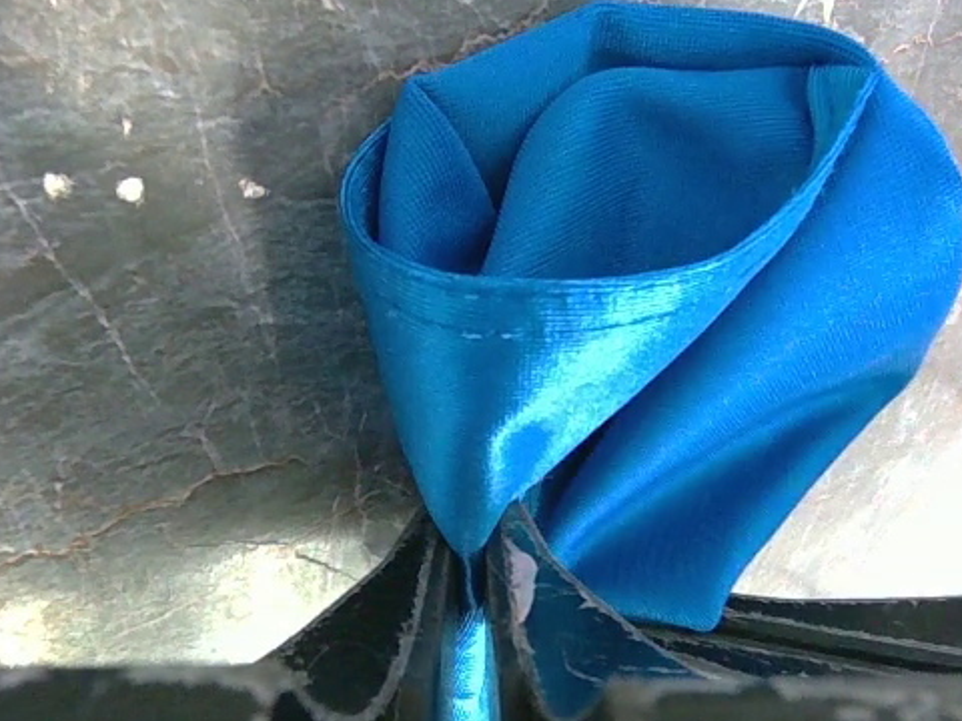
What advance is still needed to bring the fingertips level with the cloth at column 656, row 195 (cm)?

About 1.6 centimeters along the axis.

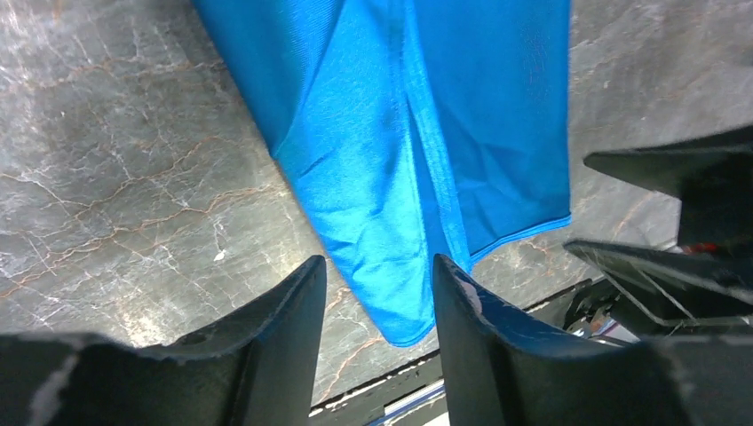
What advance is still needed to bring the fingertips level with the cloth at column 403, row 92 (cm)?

About 7.1 centimeters along the axis.

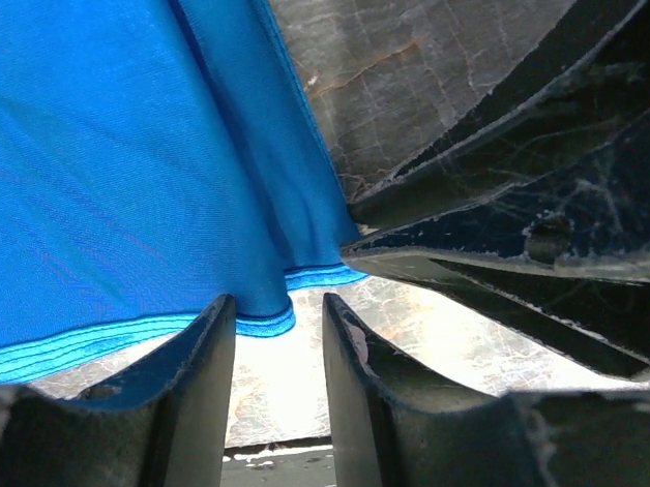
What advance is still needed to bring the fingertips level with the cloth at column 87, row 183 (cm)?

About 2.6 centimeters along the axis.

